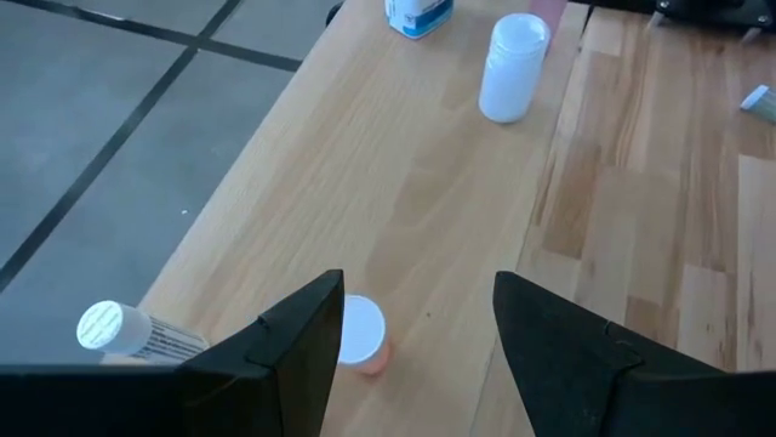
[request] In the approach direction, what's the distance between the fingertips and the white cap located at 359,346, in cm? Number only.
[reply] 2.6
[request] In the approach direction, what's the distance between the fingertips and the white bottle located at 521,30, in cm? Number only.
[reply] 15.6
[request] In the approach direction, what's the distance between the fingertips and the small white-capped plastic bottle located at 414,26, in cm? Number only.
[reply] 23.7
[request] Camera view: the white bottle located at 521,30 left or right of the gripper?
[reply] right
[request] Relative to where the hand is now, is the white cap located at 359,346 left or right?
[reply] left
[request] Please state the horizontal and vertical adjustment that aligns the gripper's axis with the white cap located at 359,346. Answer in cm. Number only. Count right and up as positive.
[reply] (-2.2, -3.9)
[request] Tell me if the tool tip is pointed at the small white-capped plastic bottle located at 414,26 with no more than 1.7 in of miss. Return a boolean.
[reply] false
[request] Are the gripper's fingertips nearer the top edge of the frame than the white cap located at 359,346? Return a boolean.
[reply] true
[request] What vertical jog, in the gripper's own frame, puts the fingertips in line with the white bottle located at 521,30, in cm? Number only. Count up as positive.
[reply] 8.2
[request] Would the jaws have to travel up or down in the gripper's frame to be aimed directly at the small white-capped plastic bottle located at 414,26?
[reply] up
